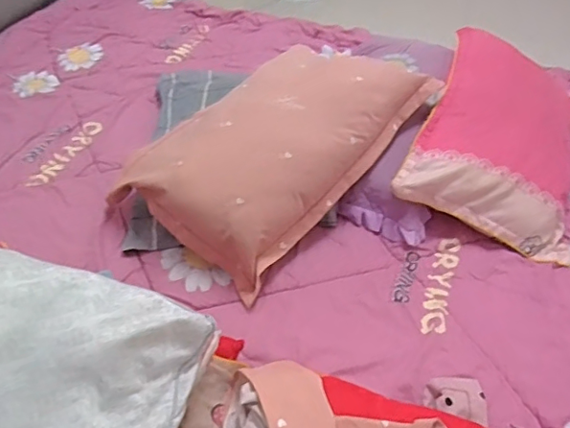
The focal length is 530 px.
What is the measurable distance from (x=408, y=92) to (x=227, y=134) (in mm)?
419

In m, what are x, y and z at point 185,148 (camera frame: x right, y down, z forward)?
(-0.203, -0.134, 1.097)

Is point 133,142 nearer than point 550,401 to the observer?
No

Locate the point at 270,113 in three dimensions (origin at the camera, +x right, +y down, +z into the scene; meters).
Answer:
(-0.029, -0.203, 1.080)

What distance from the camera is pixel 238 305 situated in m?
1.02

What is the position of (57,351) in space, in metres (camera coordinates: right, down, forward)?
(-0.284, 0.173, 0.683)

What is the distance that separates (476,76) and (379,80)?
279 mm

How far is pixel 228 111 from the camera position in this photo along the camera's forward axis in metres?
1.13

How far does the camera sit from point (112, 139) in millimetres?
1376

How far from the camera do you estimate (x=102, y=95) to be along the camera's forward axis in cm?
148.8

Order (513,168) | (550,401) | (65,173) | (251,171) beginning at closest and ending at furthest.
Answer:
(550,401) < (251,171) < (513,168) < (65,173)

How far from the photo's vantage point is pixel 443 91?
125.2cm

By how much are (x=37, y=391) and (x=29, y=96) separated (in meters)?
1.06

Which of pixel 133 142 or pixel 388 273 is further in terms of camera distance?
pixel 133 142

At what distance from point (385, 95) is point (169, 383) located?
0.73 metres

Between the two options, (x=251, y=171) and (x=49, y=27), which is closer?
(x=251, y=171)

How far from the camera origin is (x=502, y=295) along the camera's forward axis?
1009mm

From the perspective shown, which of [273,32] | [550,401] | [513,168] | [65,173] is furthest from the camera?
[273,32]

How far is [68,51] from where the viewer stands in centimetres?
164.4

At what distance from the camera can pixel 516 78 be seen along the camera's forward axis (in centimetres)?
123.5

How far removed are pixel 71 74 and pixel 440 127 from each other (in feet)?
3.51

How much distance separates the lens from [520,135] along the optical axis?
1169mm

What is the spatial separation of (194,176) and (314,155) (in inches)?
9.29
